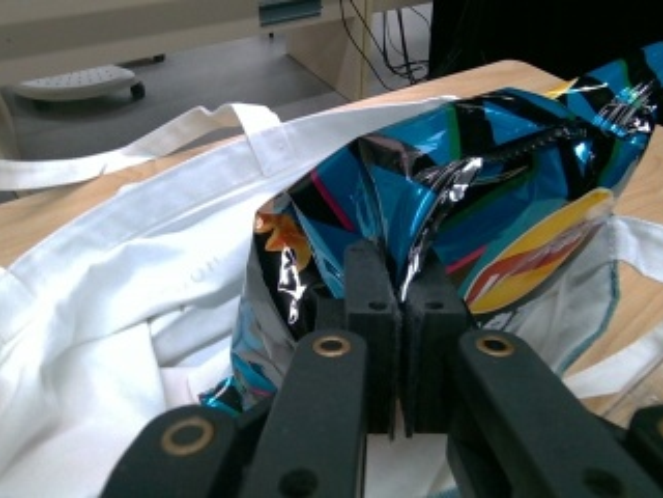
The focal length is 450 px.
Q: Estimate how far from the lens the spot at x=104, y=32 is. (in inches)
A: 46.8 inches
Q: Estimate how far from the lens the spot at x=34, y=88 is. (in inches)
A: 62.9 inches
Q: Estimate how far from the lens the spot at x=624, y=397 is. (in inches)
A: 9.9 inches
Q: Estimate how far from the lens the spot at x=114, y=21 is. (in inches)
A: 46.7 inches
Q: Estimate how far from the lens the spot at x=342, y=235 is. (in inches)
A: 5.0 inches
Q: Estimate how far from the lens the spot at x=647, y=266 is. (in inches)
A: 7.5 inches
